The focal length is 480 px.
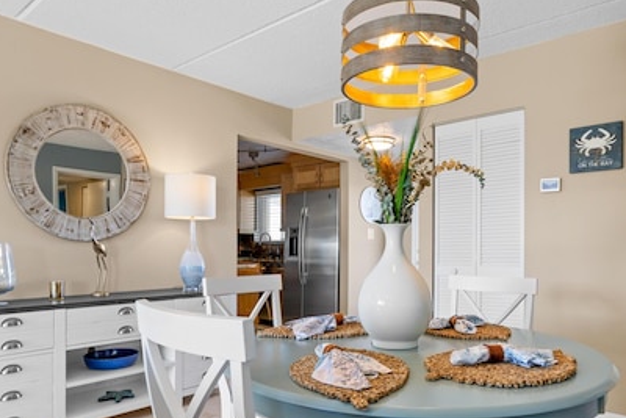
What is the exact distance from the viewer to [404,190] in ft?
5.06

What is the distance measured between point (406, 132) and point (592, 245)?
75.0 inches

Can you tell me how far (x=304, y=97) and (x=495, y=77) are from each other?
1688 millimetres

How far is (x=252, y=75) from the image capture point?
3866 mm

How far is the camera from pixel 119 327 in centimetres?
292

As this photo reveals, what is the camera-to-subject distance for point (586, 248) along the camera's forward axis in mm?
2890

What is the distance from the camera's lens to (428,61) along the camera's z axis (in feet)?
4.64

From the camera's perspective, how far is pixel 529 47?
3245 millimetres

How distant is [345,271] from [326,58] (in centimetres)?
279

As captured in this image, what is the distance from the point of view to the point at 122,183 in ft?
11.3

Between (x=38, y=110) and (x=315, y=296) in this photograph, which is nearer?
(x=38, y=110)

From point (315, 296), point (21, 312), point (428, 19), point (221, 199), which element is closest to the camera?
point (428, 19)

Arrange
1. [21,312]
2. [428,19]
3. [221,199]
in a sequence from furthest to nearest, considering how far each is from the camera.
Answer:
[221,199]
[21,312]
[428,19]

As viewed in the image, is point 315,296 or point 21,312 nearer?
point 21,312

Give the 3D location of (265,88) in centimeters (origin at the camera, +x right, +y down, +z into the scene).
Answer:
(-39, -100, 414)

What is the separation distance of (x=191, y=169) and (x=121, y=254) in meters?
0.87

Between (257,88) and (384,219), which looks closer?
(384,219)

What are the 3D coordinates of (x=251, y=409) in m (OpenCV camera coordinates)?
(-0.12, 0.40, 0.92)

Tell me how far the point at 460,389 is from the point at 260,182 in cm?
646

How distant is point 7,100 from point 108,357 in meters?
1.66

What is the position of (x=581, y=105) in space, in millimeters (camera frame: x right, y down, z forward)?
(1696, -646, 2980)

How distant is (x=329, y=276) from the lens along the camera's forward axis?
572 centimetres

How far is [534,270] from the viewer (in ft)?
10.1
